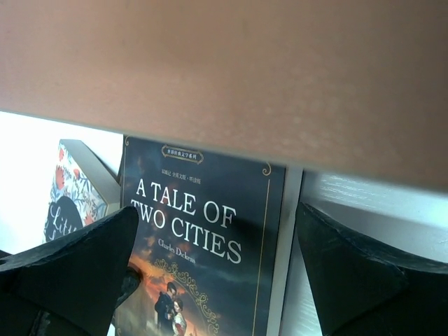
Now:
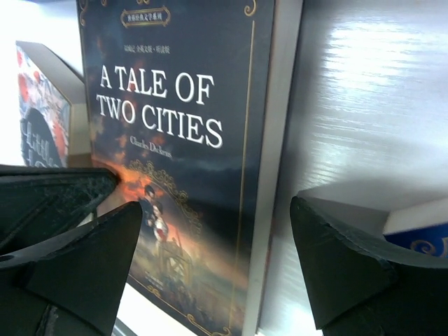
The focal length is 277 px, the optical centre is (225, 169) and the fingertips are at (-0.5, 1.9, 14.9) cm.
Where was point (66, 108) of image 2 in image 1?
[103, 206]
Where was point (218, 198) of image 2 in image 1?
[235, 305]
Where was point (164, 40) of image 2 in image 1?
[196, 174]
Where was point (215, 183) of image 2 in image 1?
[233, 292]
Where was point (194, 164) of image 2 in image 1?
[215, 273]
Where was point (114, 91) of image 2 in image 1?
[148, 200]
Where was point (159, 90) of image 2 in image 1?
[188, 209]
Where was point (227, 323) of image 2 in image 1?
out of view
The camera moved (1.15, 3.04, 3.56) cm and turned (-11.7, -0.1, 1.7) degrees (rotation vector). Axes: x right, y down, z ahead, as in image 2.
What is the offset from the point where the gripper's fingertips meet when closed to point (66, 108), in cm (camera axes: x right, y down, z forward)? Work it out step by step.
Match in image 1: (103, 206)
Lens distortion: small
Without the rotation = (103, 206) rotated by (11.7, 0.1, -1.7) degrees = (105, 153)
Parallax in y = 153 - 108 = 45 px
Pixels from centre = 153 - 169 = -16 px
Depth = (focal length * move down - pixels from centre * move ahead) / parallax = (277 * 3.04 - (-16) * 3.56) / 45 = (842.08 - (-56.96)) / 45 = 899.04 / 45 = 20.0 cm
Right of the camera: about -11.6 cm
Down from the camera: about -4.5 cm
Offset = (right, down, depth) - fingertips = (-11.6, -4.5, 20.0) - (-0.5, 1.9, 14.9) = (-11.1, -6.4, 5.1) cm
Between the fingers? no
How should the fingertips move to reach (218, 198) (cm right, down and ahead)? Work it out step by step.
Match in image 1: (235, 305)
Lens distortion: small
Without the rotation = (235, 305) rotated by (11.7, 0.1, -1.7) degrees = (238, 240)
Parallax in y = 240 - 198 = 42 px
Pixels from centre = 240 - 169 = 71 px
Depth = (focal length * move down - pixels from centre * move ahead) / parallax = (277 * 3.04 - 71 * 3.56) / 42 = (842.08 - 252.76) / 42 = 589.32 / 42 = 14.0 cm
Right of the camera = (x - centre x) * depth / focal length = (218 - 225) * 14.0 / 277 = -0.4 cm
Down from the camera = (y - centre y) * depth / focal length = (198 - 169) * 14.0 / 277 = 1.5 cm
Offset = (right, down, depth) - fingertips = (-0.4, 1.5, 14.0) - (-0.5, 1.9, 14.9) = (0.1, -0.4, -0.9) cm
Between the fingers? maybe
